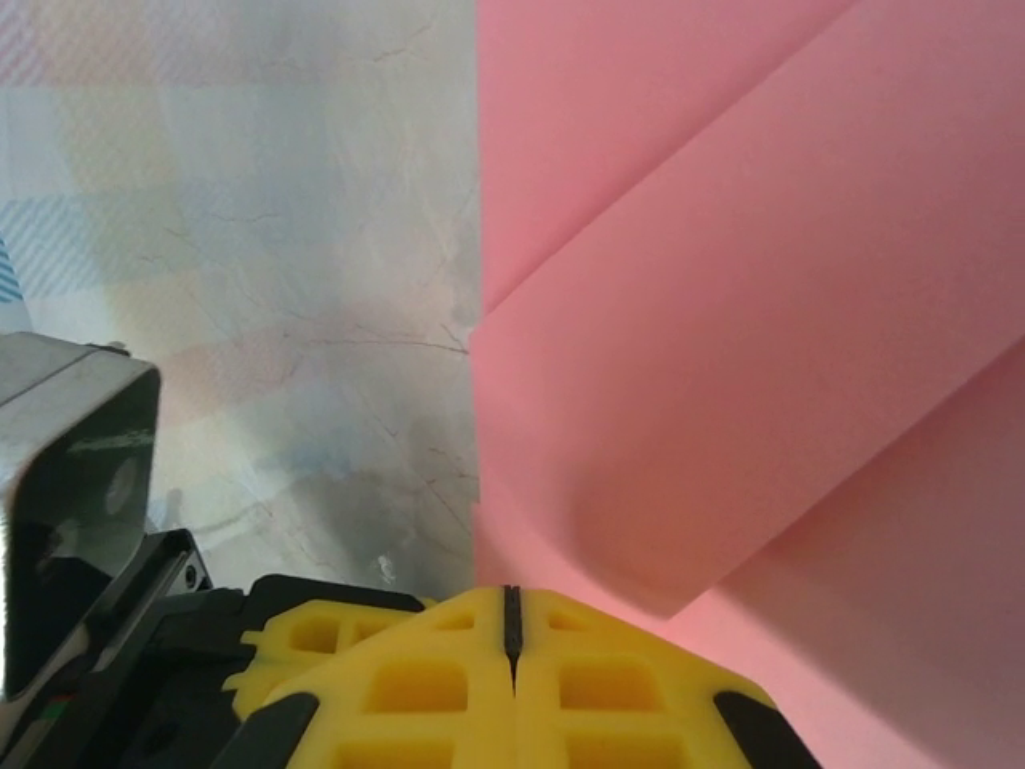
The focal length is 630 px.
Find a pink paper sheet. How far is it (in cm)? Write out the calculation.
Pixel: (809, 276)
Edge pixels: (663, 165), (888, 442)
Span in the image = √((888 - 663)² + (442 - 165)²) = 357 px
True span ≈ 4.2 cm
Depth = focal length · true span / span in the image = 630 · 4.2 / 357 = 7.4 cm
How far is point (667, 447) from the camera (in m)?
0.093
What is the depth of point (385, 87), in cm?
11.3
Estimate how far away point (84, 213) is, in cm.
28.8
